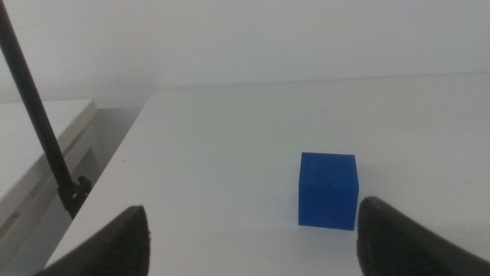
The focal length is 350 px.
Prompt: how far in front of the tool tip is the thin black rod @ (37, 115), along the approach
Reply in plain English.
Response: The forward offset of the thin black rod @ (37, 115) from the gripper's fingertips along the tool axis is 29.6 cm.

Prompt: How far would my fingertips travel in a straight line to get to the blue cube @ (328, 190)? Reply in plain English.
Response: The straight-line distance between the gripper tips and the blue cube @ (328, 190) is 19.6 cm.

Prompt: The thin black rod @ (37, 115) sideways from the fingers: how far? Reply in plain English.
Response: The left/right gap between the gripper fingers and the thin black rod @ (37, 115) measures 24.9 cm left.

